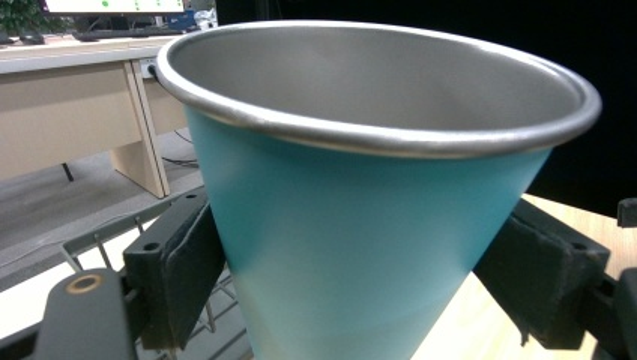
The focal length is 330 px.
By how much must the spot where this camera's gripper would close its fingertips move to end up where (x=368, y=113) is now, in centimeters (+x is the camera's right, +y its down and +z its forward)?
(0.8, -3.1, 0.0)

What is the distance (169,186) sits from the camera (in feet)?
5.790

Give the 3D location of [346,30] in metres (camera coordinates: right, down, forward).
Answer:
(0.009, -0.047, 0.102)

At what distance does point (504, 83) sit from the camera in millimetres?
82

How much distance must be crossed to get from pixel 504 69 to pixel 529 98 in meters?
0.012

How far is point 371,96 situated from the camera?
0.366 feet

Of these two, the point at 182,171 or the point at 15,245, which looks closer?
the point at 15,245

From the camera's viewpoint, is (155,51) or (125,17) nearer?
(155,51)

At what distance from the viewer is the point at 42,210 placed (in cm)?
157.9

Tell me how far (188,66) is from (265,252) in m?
0.045

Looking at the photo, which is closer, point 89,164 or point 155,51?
point 155,51

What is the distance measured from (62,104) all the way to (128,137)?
289 millimetres

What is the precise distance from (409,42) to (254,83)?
0.159 feet

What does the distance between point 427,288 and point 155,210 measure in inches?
9.17

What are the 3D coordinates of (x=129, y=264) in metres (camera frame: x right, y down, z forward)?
(-0.038, 0.017, 0.065)

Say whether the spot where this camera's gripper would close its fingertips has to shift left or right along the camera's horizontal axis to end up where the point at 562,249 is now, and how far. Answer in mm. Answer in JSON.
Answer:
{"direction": "right", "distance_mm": 39}

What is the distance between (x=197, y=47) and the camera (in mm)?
77

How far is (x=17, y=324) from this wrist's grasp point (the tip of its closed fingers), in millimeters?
326

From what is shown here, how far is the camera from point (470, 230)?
0.177 ft

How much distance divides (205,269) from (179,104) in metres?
1.744

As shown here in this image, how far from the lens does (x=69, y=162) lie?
203.6cm

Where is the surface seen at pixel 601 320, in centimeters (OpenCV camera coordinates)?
(5.4, 2.7, 6.1)

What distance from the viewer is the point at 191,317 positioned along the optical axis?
7.6cm

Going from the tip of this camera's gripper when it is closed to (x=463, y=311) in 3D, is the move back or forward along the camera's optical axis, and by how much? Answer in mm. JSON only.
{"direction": "forward", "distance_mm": 170}

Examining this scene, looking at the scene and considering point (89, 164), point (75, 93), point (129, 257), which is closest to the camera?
point (129, 257)

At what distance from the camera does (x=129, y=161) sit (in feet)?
5.767

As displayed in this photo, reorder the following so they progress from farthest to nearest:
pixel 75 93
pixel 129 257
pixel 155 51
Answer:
pixel 155 51 → pixel 75 93 → pixel 129 257
